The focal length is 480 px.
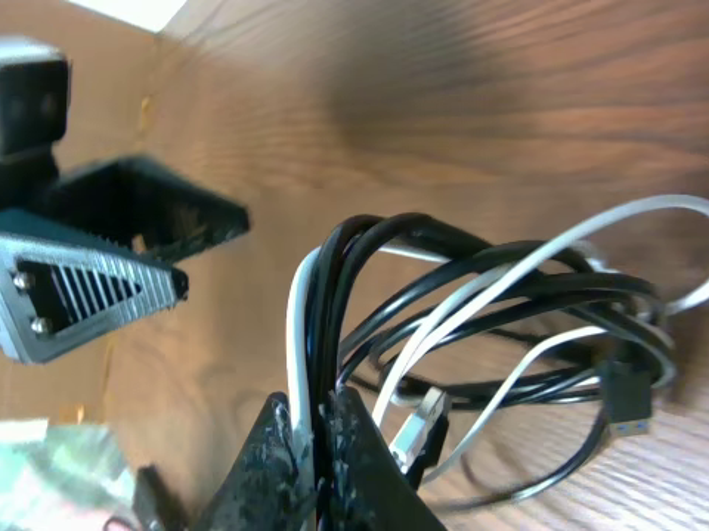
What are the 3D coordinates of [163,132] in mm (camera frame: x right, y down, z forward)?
(-327, -229, 787)

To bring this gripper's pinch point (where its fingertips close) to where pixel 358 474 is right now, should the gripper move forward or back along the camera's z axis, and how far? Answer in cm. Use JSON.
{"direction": "back", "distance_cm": 3.1}

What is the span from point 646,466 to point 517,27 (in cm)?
21.5

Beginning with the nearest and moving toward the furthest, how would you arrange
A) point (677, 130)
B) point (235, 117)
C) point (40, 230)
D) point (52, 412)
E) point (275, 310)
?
point (40, 230) < point (677, 130) < point (275, 310) < point (235, 117) < point (52, 412)

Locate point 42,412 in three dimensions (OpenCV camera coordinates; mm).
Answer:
(-609, 288, 871)

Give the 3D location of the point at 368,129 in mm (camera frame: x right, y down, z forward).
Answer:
(9, -99, 351)

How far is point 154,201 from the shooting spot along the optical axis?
0.247 metres

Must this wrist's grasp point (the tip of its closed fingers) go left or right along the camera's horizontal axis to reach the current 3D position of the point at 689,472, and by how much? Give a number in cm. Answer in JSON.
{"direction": "right", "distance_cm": 13.0}

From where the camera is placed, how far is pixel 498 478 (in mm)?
242

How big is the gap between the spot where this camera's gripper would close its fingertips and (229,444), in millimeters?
420

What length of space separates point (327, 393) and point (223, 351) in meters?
0.440

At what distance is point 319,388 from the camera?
0.090 m

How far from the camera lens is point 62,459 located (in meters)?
0.907

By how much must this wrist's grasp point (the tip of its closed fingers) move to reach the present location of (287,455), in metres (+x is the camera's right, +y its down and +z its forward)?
(0.000, -0.005, -0.020)

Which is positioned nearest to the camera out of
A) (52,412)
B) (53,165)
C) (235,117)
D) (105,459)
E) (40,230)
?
(40,230)

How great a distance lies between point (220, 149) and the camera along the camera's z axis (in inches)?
22.49

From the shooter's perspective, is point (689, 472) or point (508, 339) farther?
point (508, 339)

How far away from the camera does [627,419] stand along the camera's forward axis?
0.599ft

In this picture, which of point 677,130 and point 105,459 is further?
point 105,459

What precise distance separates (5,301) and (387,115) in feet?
0.844

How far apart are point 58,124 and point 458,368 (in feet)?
0.769

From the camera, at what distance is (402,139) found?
32.2 cm

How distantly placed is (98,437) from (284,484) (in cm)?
107.1

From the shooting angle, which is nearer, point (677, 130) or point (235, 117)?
point (677, 130)

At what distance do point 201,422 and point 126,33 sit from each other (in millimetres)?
753

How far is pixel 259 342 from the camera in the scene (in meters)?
0.445

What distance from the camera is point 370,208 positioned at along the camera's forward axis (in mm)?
339
